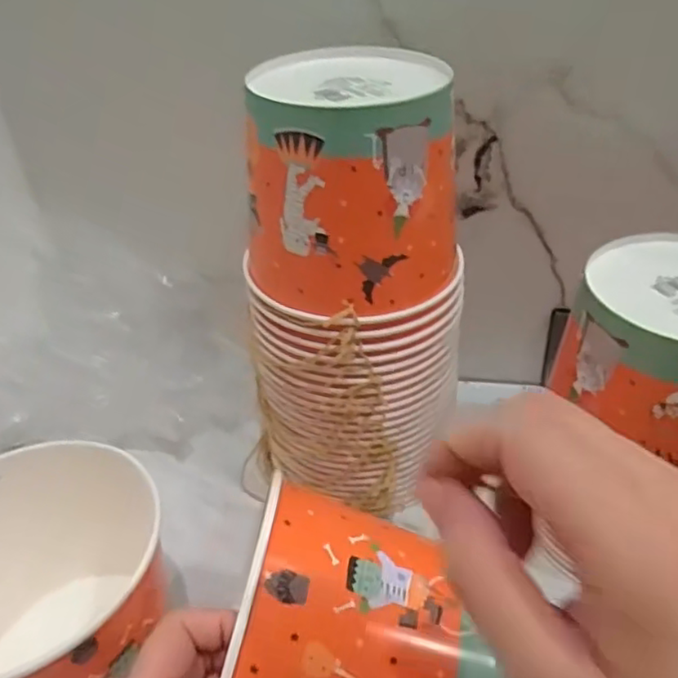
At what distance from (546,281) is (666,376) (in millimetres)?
239

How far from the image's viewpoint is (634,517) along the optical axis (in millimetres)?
155

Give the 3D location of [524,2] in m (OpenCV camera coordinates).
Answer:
(0.136, -0.246, 0.468)

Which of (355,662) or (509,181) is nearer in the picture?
(355,662)

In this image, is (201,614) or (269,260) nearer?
(201,614)

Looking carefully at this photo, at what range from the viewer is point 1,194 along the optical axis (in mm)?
590

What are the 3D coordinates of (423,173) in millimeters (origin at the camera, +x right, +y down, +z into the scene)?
(51, -99, 384)

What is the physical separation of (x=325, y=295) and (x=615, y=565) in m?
0.280

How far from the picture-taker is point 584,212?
0.535 m

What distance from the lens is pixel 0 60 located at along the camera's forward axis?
1.864ft

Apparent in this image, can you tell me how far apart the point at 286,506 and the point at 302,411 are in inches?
5.55

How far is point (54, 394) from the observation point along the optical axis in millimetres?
550

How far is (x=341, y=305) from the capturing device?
41.3 cm

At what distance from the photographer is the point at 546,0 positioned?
1.522 feet

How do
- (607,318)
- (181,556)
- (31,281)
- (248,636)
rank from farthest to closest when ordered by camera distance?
(31,281), (181,556), (607,318), (248,636)

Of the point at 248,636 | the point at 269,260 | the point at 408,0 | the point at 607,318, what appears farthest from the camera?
the point at 408,0

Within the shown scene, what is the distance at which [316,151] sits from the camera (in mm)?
367

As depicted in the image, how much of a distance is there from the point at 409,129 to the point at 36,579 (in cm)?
41.7

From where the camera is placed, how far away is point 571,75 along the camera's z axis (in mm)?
483

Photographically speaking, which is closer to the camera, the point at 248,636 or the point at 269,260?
the point at 248,636

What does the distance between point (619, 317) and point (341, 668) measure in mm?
244

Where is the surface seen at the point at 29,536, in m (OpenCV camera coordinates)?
(-0.229, 0.146, 0.474)

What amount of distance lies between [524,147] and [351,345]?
0.767 feet
